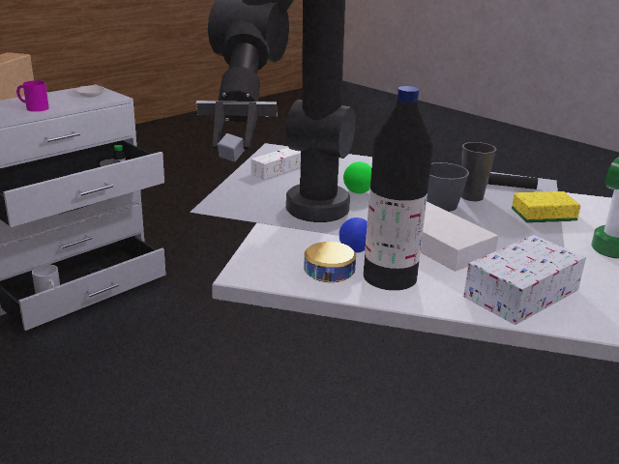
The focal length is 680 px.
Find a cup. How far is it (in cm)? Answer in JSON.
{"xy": [477, 168], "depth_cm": 136.9}
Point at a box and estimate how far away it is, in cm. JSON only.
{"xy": [523, 278], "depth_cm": 99.7}
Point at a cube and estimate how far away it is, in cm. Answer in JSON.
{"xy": [230, 147], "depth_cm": 91.7}
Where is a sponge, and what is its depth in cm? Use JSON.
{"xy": [545, 207], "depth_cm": 131.2}
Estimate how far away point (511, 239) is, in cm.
125.4
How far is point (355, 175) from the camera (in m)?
1.383
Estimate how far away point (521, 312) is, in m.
0.995
